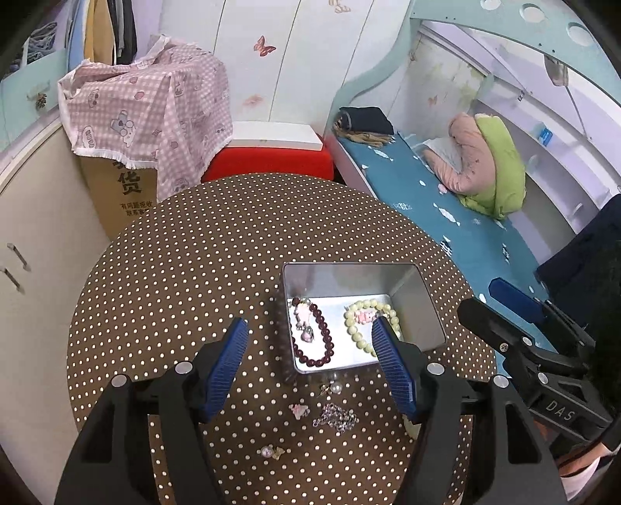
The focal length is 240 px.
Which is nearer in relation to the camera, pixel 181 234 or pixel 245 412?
pixel 245 412

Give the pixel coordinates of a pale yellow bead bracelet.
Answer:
(354, 330)

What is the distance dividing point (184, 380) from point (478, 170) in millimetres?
1480

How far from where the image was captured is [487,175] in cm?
101.9

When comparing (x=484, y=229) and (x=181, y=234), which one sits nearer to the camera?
(x=181, y=234)

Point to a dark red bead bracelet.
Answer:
(326, 340)

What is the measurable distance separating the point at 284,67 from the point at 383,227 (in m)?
1.299

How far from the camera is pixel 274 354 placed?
21.9cm

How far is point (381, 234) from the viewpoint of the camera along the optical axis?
364 millimetres

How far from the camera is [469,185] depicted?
43.16 inches

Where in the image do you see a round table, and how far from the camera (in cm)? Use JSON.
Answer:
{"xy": [194, 253], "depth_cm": 26.8}

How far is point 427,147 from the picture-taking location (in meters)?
1.326

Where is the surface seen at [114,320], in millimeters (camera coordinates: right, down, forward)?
(-214, 65, 189)

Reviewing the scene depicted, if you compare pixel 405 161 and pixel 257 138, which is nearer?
pixel 257 138

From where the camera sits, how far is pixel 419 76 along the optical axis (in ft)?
3.834

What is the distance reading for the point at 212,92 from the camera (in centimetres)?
80.9

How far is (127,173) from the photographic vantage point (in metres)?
0.653

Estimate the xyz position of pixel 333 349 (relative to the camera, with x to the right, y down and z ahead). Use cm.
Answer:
(2.2, 9.0, 23.2)

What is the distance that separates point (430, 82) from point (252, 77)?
122.1cm

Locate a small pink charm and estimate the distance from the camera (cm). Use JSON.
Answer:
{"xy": [297, 410], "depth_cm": 18.8}

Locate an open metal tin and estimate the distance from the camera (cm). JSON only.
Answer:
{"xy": [360, 280], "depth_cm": 24.6}

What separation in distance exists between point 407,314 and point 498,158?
136.0 centimetres

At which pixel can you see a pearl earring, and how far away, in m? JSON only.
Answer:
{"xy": [334, 387], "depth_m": 0.208}
